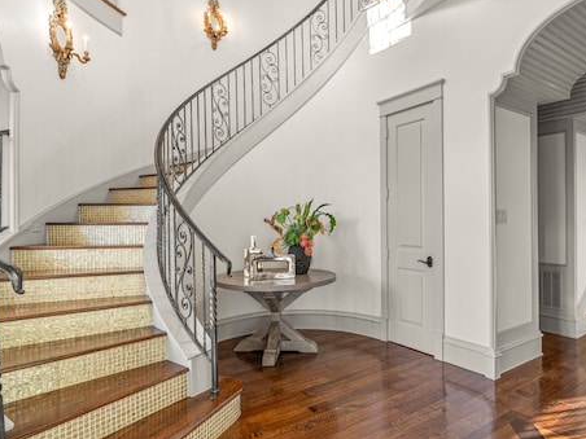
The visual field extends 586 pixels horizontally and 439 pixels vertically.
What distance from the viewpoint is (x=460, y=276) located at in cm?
342

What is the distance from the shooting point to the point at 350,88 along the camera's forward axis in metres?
4.51

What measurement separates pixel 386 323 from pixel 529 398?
5.19 ft

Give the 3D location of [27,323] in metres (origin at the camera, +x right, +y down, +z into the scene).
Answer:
(-1.52, 0.60, 2.51)

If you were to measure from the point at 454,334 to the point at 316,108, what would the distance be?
112 inches

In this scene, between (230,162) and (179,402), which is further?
(230,162)

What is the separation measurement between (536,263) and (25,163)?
4814 millimetres

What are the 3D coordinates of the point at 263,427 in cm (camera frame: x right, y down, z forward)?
(-17, 127, 253)

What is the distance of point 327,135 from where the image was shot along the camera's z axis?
15.5 feet

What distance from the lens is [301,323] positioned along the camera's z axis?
473cm

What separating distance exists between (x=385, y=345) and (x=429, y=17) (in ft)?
10.3

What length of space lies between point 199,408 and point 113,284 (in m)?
1.15

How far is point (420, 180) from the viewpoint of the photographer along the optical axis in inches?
151

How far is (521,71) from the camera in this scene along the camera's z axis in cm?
326

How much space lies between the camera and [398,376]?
3.25 metres

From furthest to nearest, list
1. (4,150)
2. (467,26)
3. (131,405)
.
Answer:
(4,150), (467,26), (131,405)

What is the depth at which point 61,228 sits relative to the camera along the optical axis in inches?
154

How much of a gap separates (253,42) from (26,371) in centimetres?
538

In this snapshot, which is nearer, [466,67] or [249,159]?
[466,67]

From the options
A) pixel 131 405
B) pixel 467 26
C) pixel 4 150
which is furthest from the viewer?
pixel 4 150

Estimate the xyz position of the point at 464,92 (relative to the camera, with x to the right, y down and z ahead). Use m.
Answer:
(1.44, -1.06, 3.35)

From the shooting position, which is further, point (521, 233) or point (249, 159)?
point (249, 159)

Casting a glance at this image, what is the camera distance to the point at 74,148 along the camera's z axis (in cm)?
447
